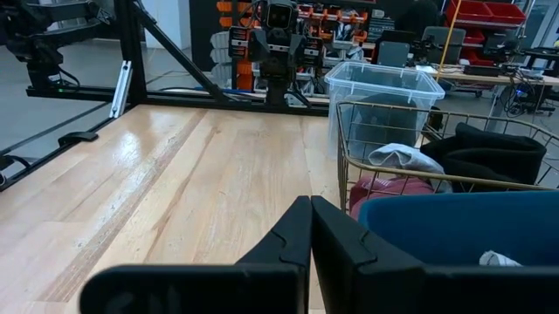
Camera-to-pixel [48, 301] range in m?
About 0.245 m.
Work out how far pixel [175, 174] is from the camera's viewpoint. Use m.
About 0.445 m.
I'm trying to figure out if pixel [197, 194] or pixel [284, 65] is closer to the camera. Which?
Pixel [197, 194].
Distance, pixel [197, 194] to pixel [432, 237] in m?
About 0.301 m.
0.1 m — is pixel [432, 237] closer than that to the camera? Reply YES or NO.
NO.
